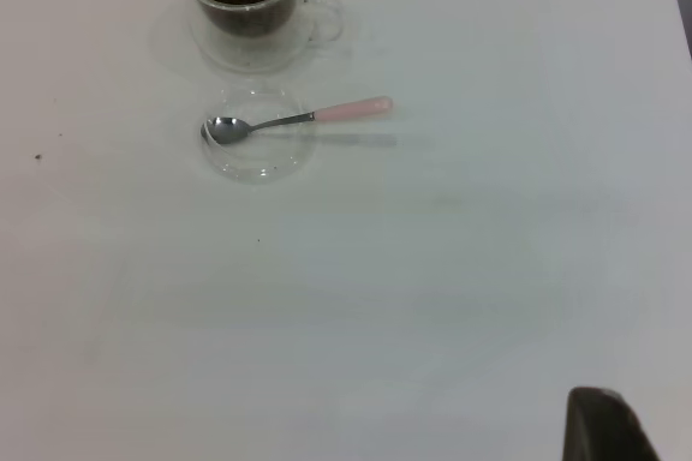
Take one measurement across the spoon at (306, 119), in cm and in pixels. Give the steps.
Real span ≈ 14.1 cm
Edges: (208, 133), (389, 109)
Span in the image = √((389 − 208)² + (133 − 109)²) = 183 px
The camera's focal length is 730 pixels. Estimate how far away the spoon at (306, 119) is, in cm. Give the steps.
Depth = focal length × real span / span in the image = 730 × 14.1 / 183 = 56.2 cm
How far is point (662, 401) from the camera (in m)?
0.472
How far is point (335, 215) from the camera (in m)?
0.537
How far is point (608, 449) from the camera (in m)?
0.100
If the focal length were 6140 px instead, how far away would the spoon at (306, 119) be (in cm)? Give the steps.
Depth = focal length × real span / span in the image = 6140 × 14.1 / 183 = 473.1 cm
